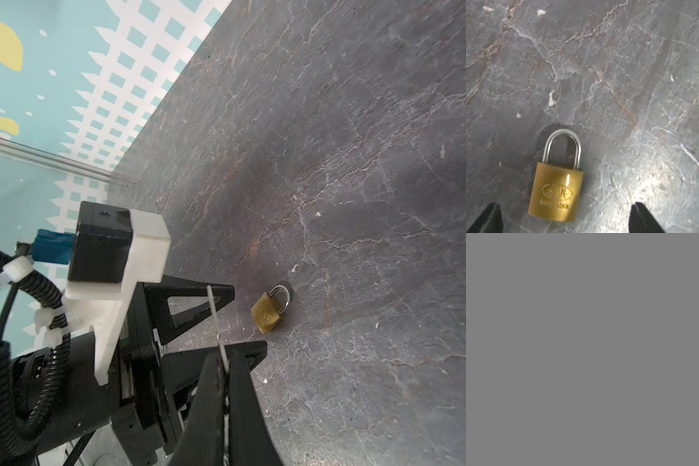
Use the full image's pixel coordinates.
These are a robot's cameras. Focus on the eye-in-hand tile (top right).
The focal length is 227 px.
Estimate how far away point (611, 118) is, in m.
0.130
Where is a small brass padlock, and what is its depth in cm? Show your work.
Pixel: (555, 190)
Endpoints: (535, 170), (583, 179)
Span in pixels = sqrt((583 - 535)^2 + (179 - 170)^2) = 49 px
True span: about 2.5 cm
Distance = focal length * true span / span in pixels = 227 * 2.5 / 49 = 11.6 cm
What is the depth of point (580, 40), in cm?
13.2
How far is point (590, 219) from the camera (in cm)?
12.5
